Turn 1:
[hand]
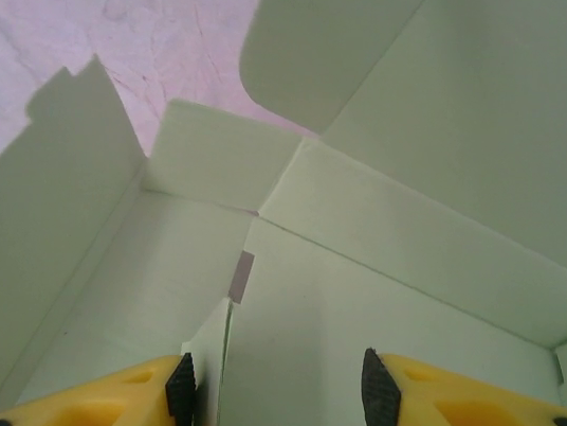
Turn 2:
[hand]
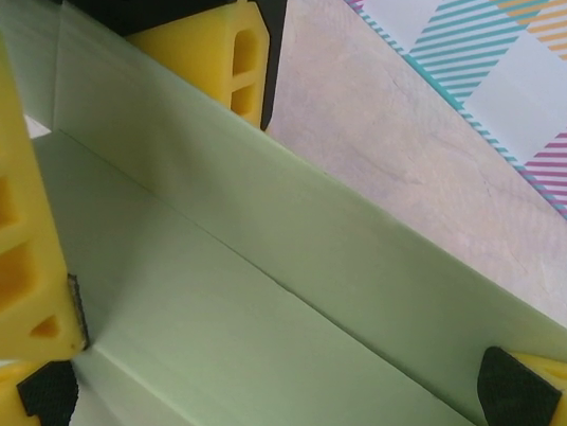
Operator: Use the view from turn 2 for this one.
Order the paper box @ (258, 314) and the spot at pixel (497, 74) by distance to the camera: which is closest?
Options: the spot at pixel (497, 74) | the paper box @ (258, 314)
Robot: the paper box @ (258, 314)
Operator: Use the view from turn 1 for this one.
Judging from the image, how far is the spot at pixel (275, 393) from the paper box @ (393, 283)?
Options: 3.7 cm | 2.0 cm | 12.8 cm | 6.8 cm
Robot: 6.8 cm
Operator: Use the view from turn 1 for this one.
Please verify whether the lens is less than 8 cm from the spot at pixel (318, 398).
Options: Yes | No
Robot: No
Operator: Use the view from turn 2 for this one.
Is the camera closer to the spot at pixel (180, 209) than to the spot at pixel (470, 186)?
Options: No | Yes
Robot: Yes
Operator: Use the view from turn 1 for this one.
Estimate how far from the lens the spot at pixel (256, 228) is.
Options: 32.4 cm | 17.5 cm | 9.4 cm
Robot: 17.5 cm
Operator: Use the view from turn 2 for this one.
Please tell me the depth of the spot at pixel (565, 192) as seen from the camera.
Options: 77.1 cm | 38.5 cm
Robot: 38.5 cm
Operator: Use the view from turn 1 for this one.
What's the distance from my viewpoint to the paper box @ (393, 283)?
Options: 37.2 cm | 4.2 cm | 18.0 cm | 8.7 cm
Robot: 18.0 cm
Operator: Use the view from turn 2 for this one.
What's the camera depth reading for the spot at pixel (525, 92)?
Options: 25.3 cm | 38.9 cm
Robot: 38.9 cm
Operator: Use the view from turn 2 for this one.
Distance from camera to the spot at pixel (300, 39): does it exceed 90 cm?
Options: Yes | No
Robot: No
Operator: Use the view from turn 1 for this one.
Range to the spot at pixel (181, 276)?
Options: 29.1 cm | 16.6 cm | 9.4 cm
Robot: 16.6 cm
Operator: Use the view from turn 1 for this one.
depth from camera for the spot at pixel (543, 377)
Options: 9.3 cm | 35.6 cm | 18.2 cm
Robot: 18.2 cm
